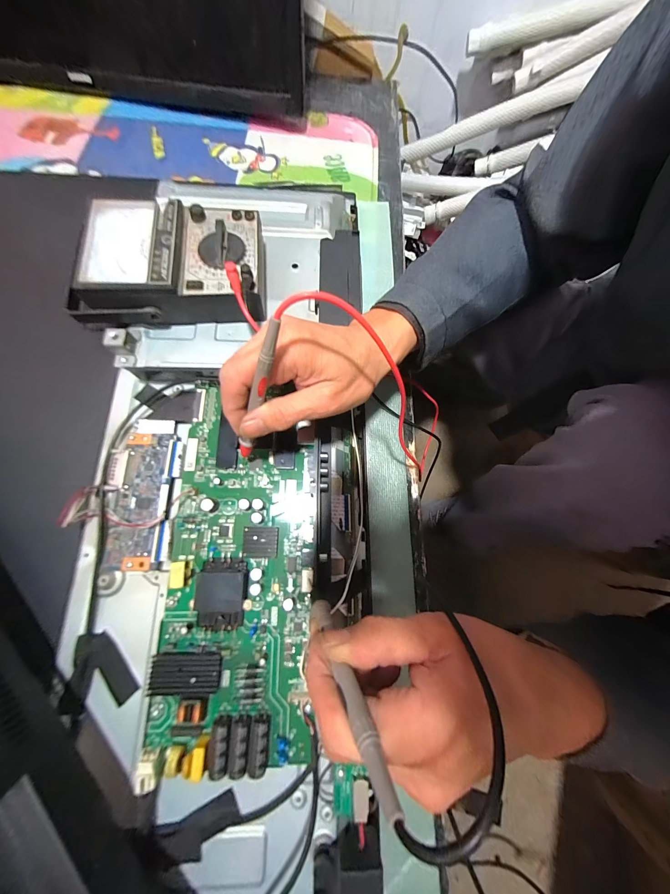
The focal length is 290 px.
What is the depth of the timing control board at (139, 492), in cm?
25.5
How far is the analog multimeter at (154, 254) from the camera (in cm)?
30.0
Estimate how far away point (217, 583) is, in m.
0.236
